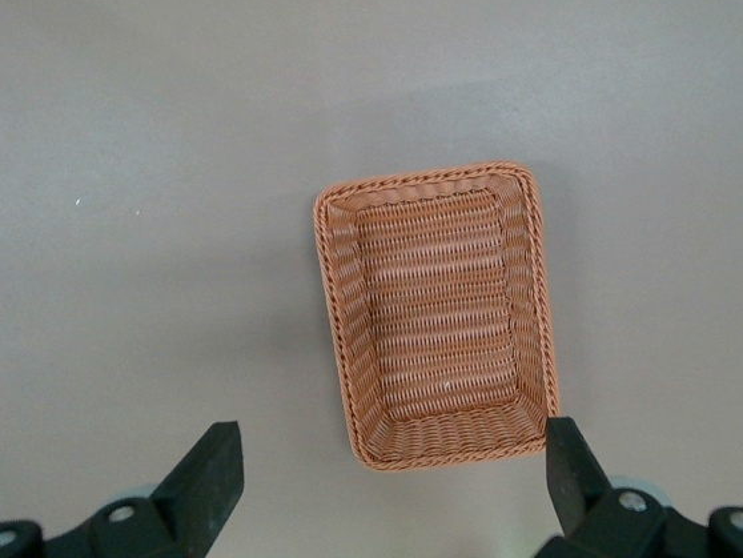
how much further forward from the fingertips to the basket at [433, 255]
43.0 cm.
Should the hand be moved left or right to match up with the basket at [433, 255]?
Right.
